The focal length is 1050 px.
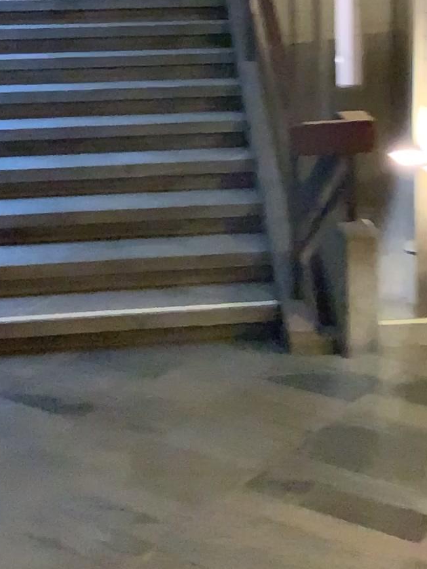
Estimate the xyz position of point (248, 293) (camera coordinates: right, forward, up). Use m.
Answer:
(0.16, 4.61, -0.04)

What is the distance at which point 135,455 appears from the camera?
3.45 m

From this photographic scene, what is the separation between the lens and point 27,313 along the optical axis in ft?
14.6

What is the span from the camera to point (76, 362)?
427cm

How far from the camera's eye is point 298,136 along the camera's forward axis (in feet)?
13.5

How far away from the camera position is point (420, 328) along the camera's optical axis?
14.8ft

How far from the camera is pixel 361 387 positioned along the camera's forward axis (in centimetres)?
391

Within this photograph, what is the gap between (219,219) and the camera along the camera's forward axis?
497 cm

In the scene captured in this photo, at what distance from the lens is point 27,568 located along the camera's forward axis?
2.86 m

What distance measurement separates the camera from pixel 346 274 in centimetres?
419

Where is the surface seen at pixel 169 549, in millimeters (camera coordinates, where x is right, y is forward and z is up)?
(-112, 2917, -700)
